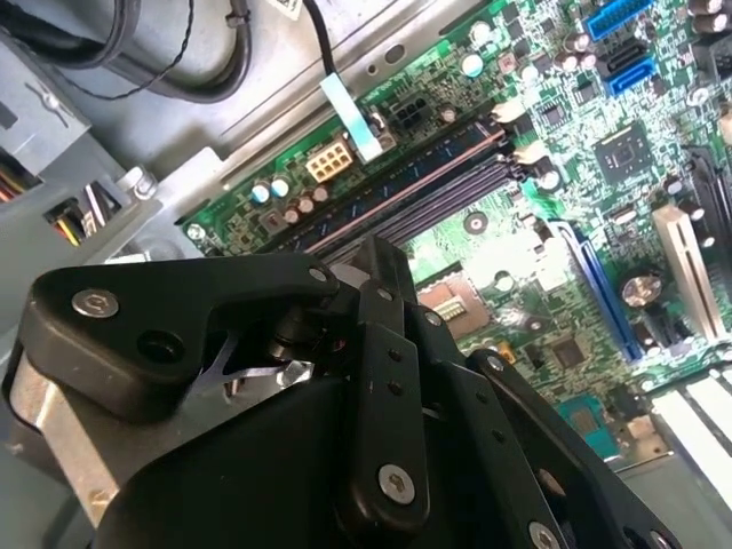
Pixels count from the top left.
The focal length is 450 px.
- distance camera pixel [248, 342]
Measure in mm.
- Roughly 104 mm.
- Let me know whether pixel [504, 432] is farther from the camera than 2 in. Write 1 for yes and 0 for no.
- 1
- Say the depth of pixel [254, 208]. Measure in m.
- Roughly 0.218 m.
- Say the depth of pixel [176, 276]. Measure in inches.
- Roughly 3.4 in.
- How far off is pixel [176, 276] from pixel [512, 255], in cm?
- Roughly 18.3 cm.
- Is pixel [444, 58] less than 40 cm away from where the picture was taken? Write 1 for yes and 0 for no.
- 1
